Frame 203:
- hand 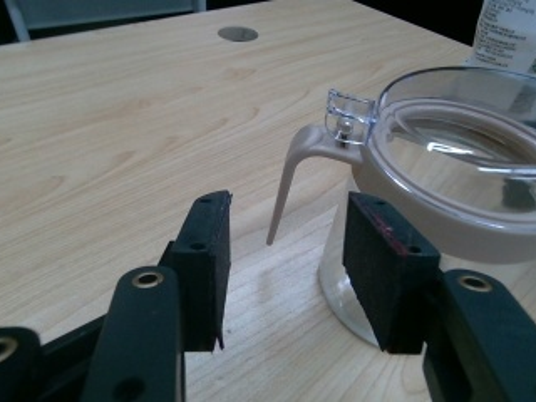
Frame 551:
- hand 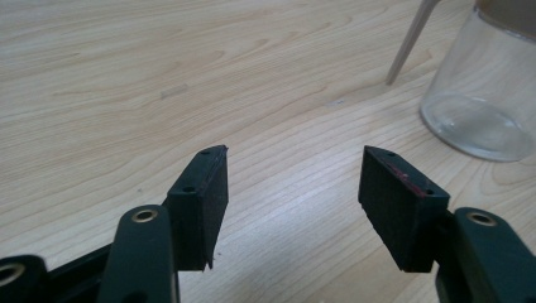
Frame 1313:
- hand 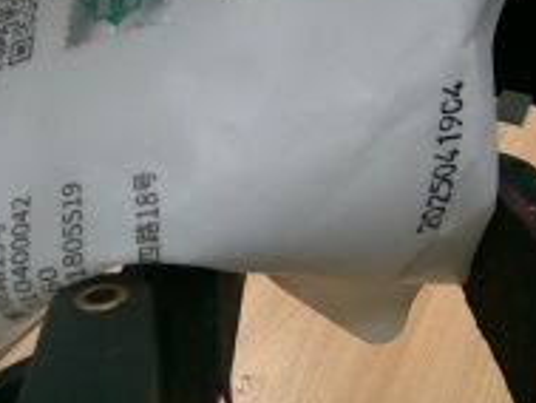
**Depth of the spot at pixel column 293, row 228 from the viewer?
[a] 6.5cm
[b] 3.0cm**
[a]

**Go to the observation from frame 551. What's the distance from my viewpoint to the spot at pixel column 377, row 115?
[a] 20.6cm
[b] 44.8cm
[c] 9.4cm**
[a]

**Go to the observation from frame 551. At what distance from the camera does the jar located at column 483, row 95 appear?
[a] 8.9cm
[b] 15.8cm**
[b]

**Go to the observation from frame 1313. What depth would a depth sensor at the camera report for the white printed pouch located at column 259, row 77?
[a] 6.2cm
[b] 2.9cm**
[a]

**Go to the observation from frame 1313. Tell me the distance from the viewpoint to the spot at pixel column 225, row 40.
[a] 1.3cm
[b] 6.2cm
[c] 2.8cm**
[b]

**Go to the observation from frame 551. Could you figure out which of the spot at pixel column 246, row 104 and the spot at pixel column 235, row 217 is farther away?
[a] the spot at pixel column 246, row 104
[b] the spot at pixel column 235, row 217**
[a]

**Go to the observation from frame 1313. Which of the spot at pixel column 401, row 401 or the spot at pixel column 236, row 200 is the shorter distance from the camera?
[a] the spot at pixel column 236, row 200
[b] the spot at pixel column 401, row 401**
[a]

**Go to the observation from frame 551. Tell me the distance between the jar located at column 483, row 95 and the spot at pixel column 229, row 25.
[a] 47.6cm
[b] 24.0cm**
[b]

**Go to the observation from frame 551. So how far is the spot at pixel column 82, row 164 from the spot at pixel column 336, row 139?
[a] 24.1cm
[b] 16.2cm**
[b]

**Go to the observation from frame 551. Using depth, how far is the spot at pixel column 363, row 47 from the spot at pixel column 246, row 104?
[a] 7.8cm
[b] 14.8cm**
[b]

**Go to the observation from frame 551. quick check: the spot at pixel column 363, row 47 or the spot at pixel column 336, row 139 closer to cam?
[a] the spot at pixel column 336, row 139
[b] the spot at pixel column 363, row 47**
[a]

